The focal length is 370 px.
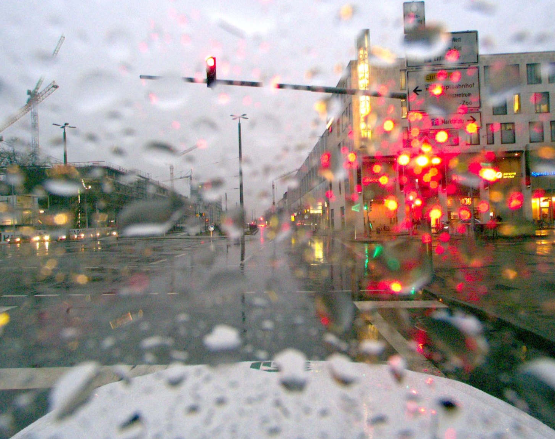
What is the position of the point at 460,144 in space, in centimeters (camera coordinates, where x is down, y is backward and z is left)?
(-892, -4482, -2219)

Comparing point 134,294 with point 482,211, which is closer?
point 134,294

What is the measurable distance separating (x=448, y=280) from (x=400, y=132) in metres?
4.48

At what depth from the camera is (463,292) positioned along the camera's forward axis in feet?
24.0

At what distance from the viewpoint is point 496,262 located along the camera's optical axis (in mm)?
11230

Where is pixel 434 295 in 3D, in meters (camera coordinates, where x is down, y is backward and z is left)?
(1.50, -7.39, -3.14)

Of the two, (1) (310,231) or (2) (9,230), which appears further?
(2) (9,230)

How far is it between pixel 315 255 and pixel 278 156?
16.0m

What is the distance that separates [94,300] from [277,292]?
3683 mm

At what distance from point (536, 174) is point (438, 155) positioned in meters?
11.8

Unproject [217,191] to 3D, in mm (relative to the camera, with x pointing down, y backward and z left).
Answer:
(-2983, -39676, 6461)

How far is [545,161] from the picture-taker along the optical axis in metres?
47.7

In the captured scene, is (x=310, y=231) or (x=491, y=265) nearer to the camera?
(x=491, y=265)

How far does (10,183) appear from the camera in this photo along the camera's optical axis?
73.9 metres

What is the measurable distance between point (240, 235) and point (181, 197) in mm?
11293

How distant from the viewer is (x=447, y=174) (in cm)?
4479

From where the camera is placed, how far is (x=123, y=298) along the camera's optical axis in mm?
7451

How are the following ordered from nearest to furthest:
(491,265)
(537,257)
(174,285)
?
(174,285)
(491,265)
(537,257)

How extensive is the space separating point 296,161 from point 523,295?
50.8 meters

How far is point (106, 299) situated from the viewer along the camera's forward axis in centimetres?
738

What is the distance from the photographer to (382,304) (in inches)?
264

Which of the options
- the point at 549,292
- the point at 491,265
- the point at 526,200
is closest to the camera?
the point at 549,292

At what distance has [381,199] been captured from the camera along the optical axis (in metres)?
50.8
